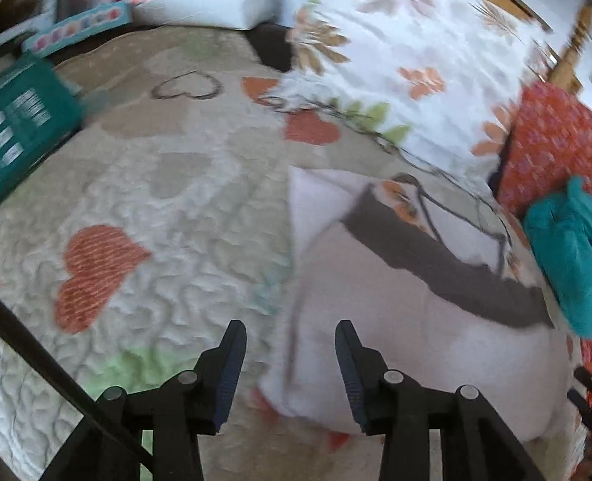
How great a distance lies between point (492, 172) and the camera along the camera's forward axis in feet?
1.384

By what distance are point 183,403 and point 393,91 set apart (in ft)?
1.390

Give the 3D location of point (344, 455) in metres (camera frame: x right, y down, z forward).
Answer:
(0.034, 0.147, 0.131)

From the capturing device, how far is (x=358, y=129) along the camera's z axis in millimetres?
370

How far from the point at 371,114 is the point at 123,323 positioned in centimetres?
39.9

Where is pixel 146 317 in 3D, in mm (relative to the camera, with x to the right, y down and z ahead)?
(-101, 51, 149)

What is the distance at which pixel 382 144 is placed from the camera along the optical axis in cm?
36.6

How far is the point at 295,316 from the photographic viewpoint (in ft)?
0.590

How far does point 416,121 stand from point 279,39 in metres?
0.334

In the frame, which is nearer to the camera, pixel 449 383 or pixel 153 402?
pixel 153 402

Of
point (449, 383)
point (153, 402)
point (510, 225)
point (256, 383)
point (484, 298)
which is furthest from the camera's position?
point (510, 225)

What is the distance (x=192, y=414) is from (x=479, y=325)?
0.921ft

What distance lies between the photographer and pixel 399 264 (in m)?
0.234

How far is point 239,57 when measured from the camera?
45.4 centimetres

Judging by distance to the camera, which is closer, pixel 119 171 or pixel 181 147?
pixel 119 171

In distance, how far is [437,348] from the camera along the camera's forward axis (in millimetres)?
191

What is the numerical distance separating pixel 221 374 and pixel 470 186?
1.581 feet

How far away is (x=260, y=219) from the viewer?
23.6 centimetres

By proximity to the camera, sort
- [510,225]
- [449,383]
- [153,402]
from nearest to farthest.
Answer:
1. [153,402]
2. [449,383]
3. [510,225]

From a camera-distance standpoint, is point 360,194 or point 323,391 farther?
point 360,194

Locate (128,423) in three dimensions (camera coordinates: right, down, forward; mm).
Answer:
(-51, 54, 52)

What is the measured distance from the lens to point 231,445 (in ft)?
0.390

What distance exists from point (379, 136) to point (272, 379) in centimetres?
36.5
